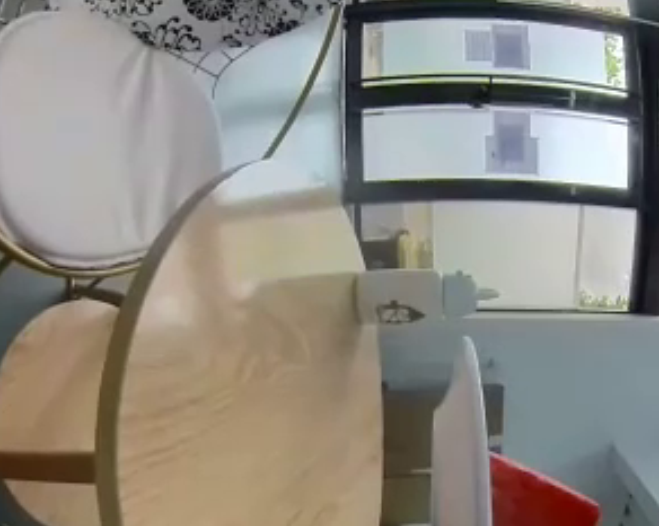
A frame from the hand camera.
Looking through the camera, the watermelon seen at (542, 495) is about 9.3 cm away.
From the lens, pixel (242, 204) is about 23.8 cm away.
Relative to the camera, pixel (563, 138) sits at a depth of 229.4 cm.
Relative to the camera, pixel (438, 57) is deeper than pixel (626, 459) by 103.0 cm.
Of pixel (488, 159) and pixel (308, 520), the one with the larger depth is pixel (488, 159).
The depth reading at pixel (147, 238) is 46.3 cm.
